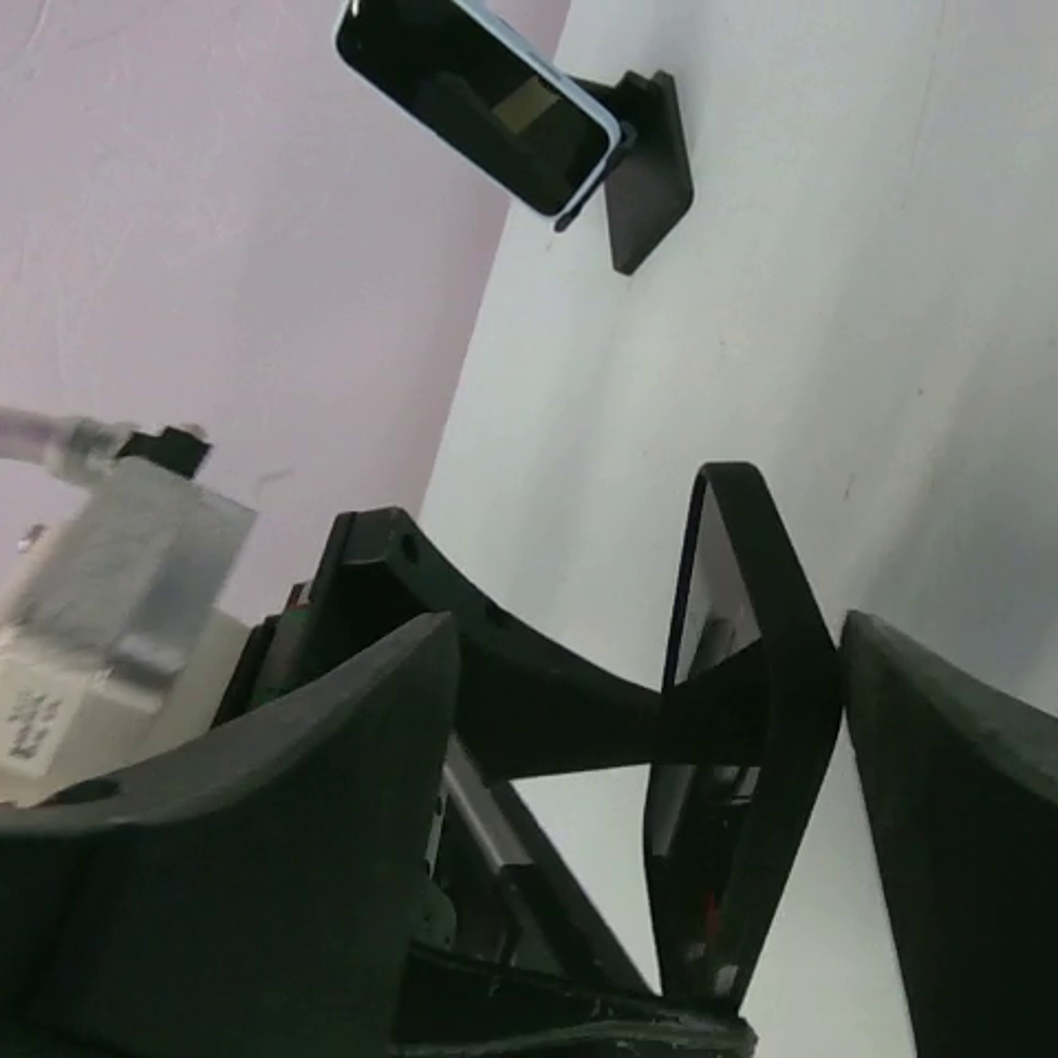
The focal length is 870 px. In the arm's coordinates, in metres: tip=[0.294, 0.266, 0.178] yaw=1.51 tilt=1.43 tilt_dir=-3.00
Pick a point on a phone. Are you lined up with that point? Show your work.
Phone: pixel (439, 56)
Going straight down, the gripper lands at: (744, 654)
Offset right in the image ~ -0.188 m
Offset up in the image ~ 0.364 m
Image right, in the arm's axes = (cos(yaw), sin(yaw)) = (cos(1.51), sin(1.51)) = (0.061, 0.998)
Image up, in the arm's axes = (-sin(yaw), cos(yaw)) = (-0.998, 0.061)
Move = offset right * image right + offset up * image up = -0.188 * (0.061, 0.998) + 0.364 * (-0.998, 0.061) = (-0.375, -0.165) m
New position = tip + move = (0.294, 0.266) + (-0.375, -0.165) = (-0.081, 0.101) m
Distance to move = sqrt((-0.375)**2 + (-0.165)**2) = 0.410 m
Lined up (within 0.02 m)? 0.410 >= 0.02, so no
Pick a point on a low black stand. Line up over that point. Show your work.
Low black stand: pixel (651, 175)
Going straight down, the gripper lands at: (744, 654)
Offset right in the image ~ -0.184 m
Offset up in the image ~ 0.355 m
Image right, in the arm's axes = (cos(yaw), sin(yaw)) = (cos(1.51), sin(1.51)) = (0.061, 0.998)
Image up, in the arm's axes = (-sin(yaw), cos(yaw)) = (-0.998, 0.061)
Move = offset right * image right + offset up * image up = -0.184 * (0.061, 0.998) + 0.355 * (-0.998, 0.061) = (-0.366, -0.162) m
New position = tip + move = (0.294, 0.266) + (-0.366, -0.162) = (-0.072, 0.104) m
Distance to move = sqrt((-0.366)**2 + (-0.162)**2) = 0.400 m
Already lined up (within 0.02 m)? 0.400 >= 0.02, so no
